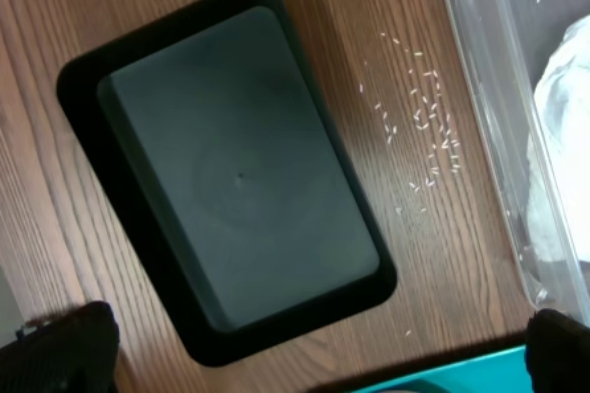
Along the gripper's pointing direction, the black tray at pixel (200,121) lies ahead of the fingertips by 278 mm.
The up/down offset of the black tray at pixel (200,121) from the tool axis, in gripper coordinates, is 48 mm down.
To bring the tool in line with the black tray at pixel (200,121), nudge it left.
